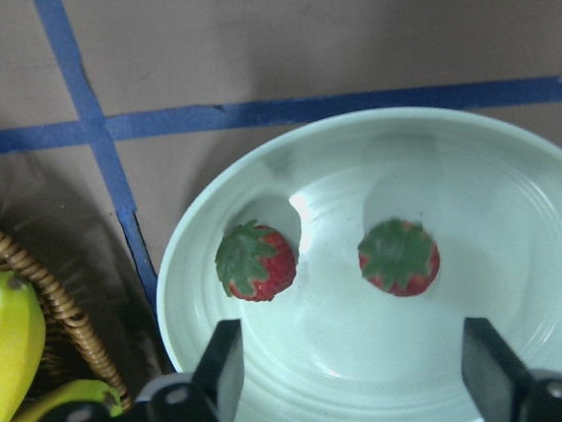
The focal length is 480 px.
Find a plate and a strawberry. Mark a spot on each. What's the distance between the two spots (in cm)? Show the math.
Plate: at (355, 383), depth ≈ 24.8 cm
Strawberry: at (255, 259), depth ≈ 18.1 cm
Gap in the image plane ≈ 8.2 cm
Depth gap = 24.8 - 18.1 = 6.7 cm
Straight-line distance = sqrt(gap in the image plane^2 + depth gap^2) = sqrt(8.2^2 + 6.7^2) = 10.6 cm
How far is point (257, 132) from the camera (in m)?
0.182
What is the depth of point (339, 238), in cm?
20.0
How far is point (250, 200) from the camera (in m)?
0.180
